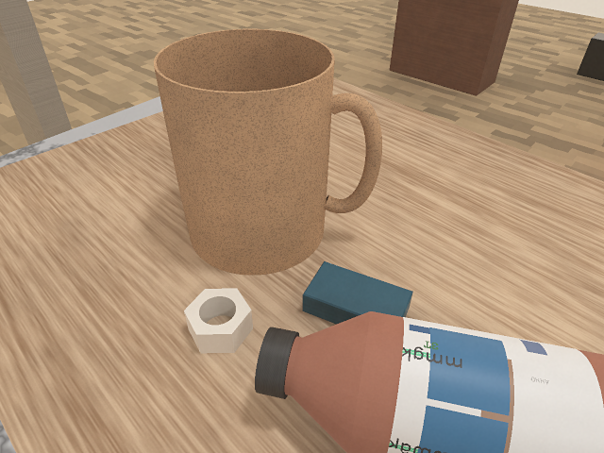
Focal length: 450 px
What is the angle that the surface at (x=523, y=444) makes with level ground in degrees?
51°
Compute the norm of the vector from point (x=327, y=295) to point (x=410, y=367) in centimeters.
9 centimeters
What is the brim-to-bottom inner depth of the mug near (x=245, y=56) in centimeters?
12 centimeters
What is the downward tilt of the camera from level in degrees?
40°
